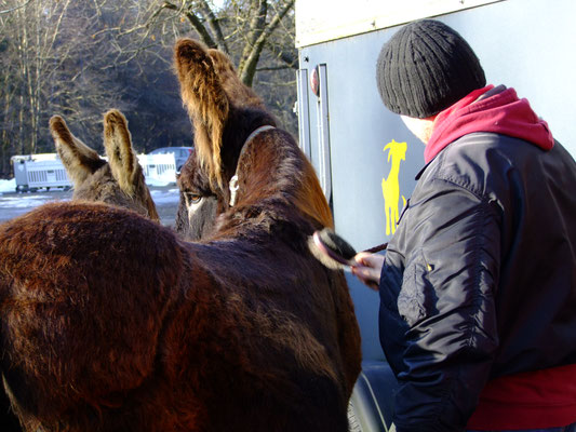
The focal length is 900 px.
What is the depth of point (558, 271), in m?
1.911
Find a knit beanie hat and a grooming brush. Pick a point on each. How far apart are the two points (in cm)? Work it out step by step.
Knit beanie hat: at (426, 69), depth ≈ 196.0 cm
Grooming brush: at (335, 250), depth ≈ 223.7 cm
Gap in the image plane ≈ 44.5 cm
Depth gap = 223.7 − 196.0 = 27.7 cm
Distance = √(gap in the image plane² + depth gap²) = √(44.5² + 27.7²) = 52.4 cm
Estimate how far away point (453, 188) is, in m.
1.857
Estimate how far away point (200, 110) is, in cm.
283.6
